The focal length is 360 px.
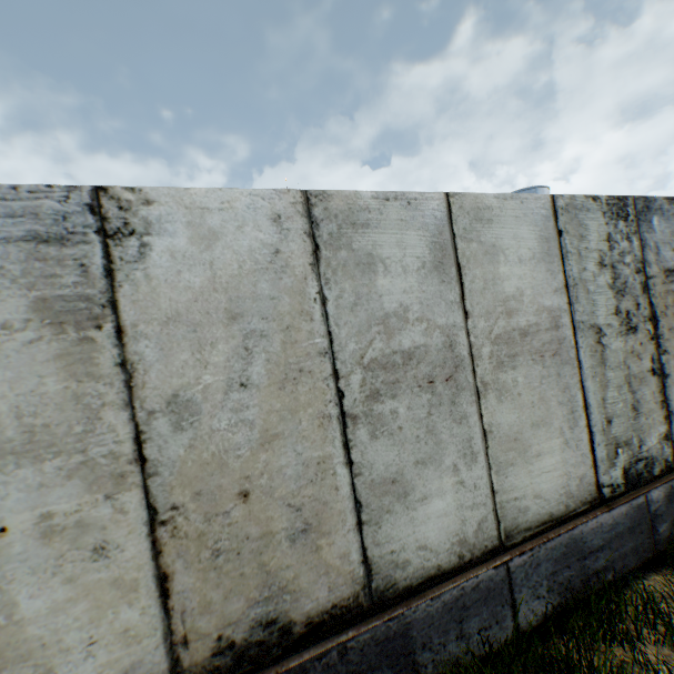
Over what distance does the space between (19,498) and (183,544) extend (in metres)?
0.85

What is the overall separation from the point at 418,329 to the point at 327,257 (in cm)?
88

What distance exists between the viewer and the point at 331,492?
7.76ft

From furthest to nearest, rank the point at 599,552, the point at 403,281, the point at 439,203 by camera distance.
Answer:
the point at 599,552 > the point at 439,203 > the point at 403,281

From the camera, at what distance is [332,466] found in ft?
7.82

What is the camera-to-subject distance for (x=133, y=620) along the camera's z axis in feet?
6.30

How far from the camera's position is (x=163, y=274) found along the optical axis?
211 centimetres

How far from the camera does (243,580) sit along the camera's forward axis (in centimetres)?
213

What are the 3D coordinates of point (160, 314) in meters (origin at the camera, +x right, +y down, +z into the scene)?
(-1.03, -0.13, 2.09)

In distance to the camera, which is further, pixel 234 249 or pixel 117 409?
pixel 234 249

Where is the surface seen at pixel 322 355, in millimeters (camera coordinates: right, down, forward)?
(-96, 129, 2417)

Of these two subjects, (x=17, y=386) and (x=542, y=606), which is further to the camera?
(x=542, y=606)

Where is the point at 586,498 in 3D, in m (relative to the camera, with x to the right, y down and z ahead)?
(2.31, 1.49, 3.22)

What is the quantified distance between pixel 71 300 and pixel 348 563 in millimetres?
2332

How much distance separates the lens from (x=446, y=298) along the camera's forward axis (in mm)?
2823

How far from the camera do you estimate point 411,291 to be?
8.89 ft

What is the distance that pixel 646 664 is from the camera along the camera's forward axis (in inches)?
97.2

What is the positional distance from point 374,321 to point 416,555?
1.74m

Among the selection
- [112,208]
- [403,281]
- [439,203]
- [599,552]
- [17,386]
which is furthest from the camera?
[599,552]

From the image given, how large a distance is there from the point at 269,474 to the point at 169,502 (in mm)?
575

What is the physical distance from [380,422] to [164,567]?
5.10ft

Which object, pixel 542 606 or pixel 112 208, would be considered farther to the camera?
pixel 542 606

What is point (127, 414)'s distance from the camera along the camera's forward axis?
1.99 meters
